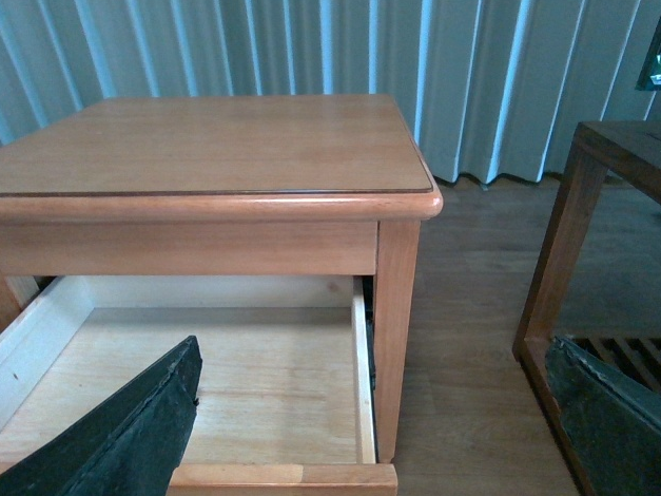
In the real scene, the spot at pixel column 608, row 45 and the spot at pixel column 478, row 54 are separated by 0.4 metres, point to point.
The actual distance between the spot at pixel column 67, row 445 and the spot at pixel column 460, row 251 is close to 1.2 metres.
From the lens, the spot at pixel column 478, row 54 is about 1.4 metres away.
